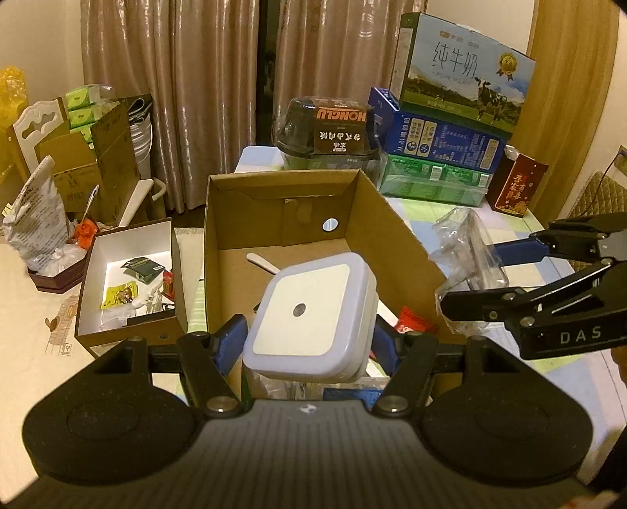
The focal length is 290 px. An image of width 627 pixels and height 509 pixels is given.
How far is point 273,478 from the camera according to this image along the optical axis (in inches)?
1.54

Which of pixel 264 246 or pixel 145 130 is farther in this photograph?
pixel 145 130

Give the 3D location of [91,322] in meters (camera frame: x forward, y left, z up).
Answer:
(0.513, 0.493, -0.164)

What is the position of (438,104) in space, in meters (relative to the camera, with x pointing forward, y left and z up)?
(0.460, -0.240, 0.270)

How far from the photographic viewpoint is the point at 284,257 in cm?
43.1

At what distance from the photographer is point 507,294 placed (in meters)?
0.126

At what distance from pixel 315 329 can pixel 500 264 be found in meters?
0.148

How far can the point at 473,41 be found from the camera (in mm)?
361

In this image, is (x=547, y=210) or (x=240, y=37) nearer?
(x=547, y=210)

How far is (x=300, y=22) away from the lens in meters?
1.096

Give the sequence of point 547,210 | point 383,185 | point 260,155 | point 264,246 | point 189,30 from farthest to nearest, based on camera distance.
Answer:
point 189,30
point 547,210
point 260,155
point 383,185
point 264,246

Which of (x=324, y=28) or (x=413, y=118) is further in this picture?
(x=324, y=28)

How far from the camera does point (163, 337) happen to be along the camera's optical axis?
0.521 metres

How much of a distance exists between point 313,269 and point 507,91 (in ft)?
1.891

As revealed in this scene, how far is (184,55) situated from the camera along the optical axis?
1.096 metres

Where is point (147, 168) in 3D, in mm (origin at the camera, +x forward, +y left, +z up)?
(1309, 835, 418)

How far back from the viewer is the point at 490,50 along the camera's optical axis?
0.366 m

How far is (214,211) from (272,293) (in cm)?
26.2

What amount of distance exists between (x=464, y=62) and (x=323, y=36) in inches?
39.85

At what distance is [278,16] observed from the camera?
1084mm

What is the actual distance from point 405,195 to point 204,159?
50.65 inches

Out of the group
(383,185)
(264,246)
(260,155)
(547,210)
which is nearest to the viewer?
(264,246)

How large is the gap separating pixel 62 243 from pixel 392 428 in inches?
39.71
